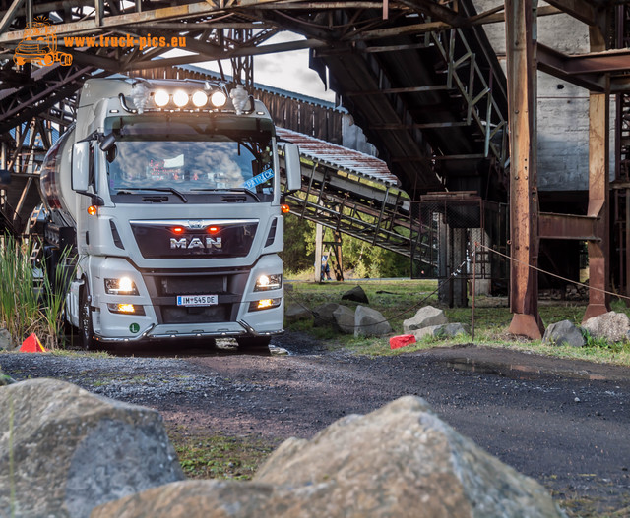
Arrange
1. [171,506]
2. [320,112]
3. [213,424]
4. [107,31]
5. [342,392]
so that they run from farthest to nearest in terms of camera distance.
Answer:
[320,112] > [107,31] > [342,392] > [213,424] > [171,506]

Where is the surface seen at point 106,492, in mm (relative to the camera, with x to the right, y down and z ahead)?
(-769, 866, 2855)

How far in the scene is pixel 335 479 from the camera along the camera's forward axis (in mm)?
2197

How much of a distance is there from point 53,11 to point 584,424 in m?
13.9

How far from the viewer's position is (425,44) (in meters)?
13.0

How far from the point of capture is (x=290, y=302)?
55.9 feet

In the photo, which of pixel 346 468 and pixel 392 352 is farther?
pixel 392 352

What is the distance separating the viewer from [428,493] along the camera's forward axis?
208 cm

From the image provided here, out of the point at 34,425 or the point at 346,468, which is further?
the point at 34,425

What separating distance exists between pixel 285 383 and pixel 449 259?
35.3ft

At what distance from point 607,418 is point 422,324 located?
19.5 ft

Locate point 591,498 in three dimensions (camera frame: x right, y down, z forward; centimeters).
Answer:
(136, 118, 380)

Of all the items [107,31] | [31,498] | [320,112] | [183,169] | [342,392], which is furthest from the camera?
[320,112]

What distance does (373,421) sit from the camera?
2.52 meters

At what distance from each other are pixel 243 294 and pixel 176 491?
8154mm

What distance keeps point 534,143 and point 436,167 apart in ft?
20.2

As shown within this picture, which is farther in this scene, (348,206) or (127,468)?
(348,206)

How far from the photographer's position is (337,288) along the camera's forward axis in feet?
73.7

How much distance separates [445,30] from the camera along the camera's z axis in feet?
42.8

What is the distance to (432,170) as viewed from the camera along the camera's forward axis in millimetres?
16312

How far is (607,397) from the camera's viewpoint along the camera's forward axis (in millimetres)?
6777

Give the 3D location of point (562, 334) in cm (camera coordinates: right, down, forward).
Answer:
(319, 98, 995)

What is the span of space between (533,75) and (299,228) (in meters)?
28.9
